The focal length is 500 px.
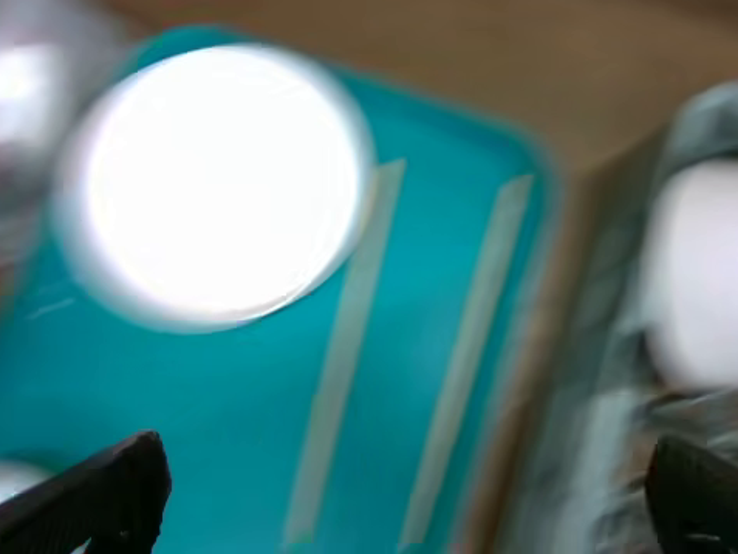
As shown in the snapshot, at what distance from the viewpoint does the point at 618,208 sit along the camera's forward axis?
11.75 inches

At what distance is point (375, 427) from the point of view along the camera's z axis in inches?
12.32

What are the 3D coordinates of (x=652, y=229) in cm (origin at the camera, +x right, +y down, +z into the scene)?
(14.0, -2.3, 23.7)

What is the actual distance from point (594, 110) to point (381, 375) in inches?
9.21

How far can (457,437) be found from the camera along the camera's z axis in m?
0.306

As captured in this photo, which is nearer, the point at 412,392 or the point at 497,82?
the point at 412,392

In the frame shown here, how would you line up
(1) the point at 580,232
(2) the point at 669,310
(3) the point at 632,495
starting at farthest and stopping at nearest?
(1) the point at 580,232 → (3) the point at 632,495 → (2) the point at 669,310

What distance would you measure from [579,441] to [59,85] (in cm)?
38.2

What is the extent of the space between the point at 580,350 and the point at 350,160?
0.623 ft

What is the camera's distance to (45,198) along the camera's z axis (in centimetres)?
34.1

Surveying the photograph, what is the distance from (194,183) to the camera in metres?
0.346

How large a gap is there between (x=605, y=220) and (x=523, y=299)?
73 mm

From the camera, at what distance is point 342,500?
1.010 feet

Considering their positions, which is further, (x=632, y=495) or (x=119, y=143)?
(x=119, y=143)

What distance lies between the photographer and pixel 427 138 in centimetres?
34.2

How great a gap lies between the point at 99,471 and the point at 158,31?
14.61 inches

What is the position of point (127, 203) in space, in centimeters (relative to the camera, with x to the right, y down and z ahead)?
(-15.9, -4.9, 34.3)

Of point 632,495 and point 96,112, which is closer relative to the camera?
point 632,495

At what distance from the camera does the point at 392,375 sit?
318 mm

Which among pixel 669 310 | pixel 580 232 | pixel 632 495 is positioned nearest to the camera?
pixel 669 310

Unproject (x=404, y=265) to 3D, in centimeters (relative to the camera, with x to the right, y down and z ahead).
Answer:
(2.4, -0.8, 32.8)

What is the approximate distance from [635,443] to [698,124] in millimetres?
186

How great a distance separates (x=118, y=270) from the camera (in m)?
0.340
